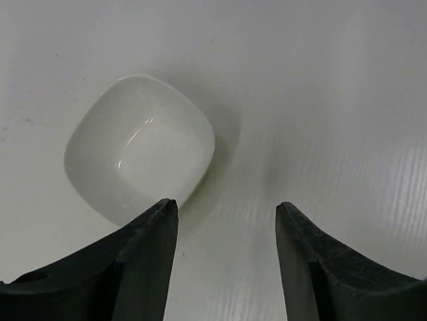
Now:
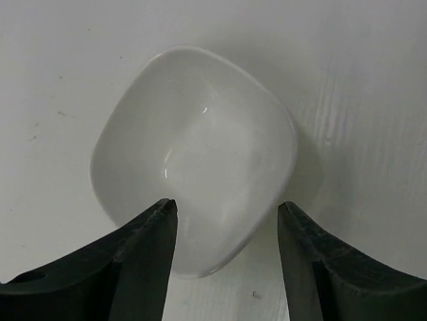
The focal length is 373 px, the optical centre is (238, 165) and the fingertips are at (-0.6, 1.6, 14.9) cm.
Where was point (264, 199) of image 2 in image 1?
[191, 184]
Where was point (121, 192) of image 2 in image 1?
[86, 179]
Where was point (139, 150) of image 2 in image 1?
[100, 148]
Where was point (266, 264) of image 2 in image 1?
[189, 232]
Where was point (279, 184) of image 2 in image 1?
[201, 173]
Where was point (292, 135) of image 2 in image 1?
[213, 140]
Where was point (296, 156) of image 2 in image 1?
[213, 154]
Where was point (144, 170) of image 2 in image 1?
[103, 164]
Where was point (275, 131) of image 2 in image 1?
[202, 137]
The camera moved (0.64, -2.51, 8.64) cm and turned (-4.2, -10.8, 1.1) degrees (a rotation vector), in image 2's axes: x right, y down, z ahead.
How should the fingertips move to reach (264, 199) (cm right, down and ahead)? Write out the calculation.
In image 1: (191, 184)
Lens distortion: small
With the camera's turn undone = (191, 184) rotated by (4.2, 10.8, -1.1) degrees = (262, 157)
Shift in y = 157 - 199 = -42 px
Pixels from centre = 157 - 165 = -8 px
Depth = (focal length * move down - pixels from centre * move ahead) / shift = (373 * (-2.51) - (-8) * 8.64) / (-42) = (-936.23 - (-69.12)) / (-42) = -867.11 / (-42) = 20.6 cm
Right of the camera = (x - centre x) * depth / focal length = (264 - 238) * 20.6 / 373 = 1.4 cm
Down from the camera = (y - centre y) * depth / focal length = (199 - 165) * 20.6 / 373 = 1.9 cm
Offset = (right, down, depth) - fingertips = (1.4, 1.9, 20.6) - (-0.6, 1.6, 14.9) = (2.0, 0.3, 5.7) cm
Would the fingertips close on that exact spot? no
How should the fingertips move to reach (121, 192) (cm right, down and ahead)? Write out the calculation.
In image 1: (86, 179)
Lens distortion: small
With the camera's turn undone = (86, 179) rotated by (4.2, 10.8, -1.1) degrees = (163, 154)
Shift in x = 163 - 121 = 42 px
Pixels from centre = 163 - 238 = -75 px
Depth = (focal length * move right - pixels from centre * move ahead) / shift = (373 * 0.64 - (-75) * 8.64) / 42 = (238.72 - (-648)) / 42 = 886.72 / 42 = 21.1 cm
Right of the camera = (x - centre x) * depth / focal length = (121 - 238) * 21.1 / 373 = -6.6 cm
Down from the camera = (y - centre y) * depth / focal length = (192 - 165) * 21.1 / 373 = 1.5 cm
Offset = (right, down, depth) - fingertips = (-6.6, 1.5, 21.1) - (-0.6, 1.6, 14.9) = (-6.0, -0.1, 6.2) cm
Would the fingertips close on that exact spot? no
